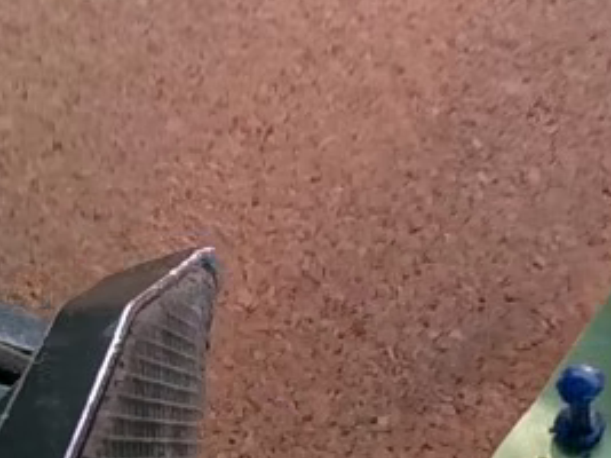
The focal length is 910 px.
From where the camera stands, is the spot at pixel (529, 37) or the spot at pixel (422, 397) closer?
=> The spot at pixel (422, 397)
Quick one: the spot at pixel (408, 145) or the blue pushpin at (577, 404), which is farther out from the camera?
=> The spot at pixel (408, 145)
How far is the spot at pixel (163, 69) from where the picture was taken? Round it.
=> 20 cm
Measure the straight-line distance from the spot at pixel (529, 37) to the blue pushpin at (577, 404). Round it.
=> 9 cm
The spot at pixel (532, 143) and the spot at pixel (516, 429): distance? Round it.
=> 6 cm
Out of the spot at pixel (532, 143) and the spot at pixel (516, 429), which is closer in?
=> The spot at pixel (516, 429)
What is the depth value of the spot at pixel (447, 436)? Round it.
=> 13 cm
